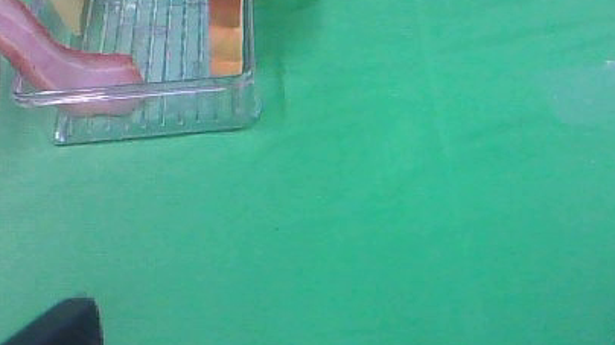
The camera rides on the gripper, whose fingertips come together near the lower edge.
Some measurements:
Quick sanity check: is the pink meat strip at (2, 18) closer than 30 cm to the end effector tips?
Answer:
No
